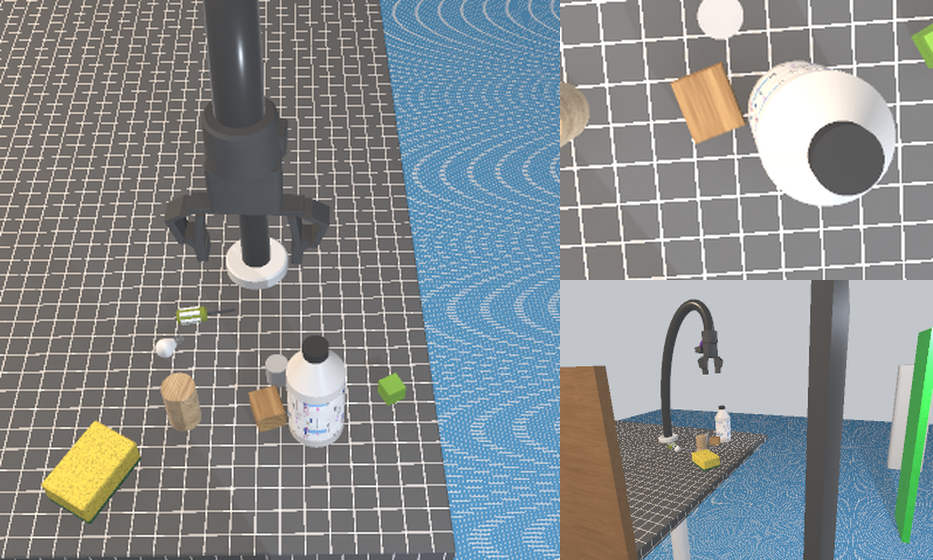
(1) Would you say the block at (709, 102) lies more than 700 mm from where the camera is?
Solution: no
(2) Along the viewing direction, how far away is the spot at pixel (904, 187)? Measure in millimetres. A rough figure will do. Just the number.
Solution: 420
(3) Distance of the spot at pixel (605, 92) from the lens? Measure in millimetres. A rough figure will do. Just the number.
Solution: 399
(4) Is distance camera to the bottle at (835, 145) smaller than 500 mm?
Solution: yes
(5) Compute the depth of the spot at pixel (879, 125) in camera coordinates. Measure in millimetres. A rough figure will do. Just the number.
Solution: 276
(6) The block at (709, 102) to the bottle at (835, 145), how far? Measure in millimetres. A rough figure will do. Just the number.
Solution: 145
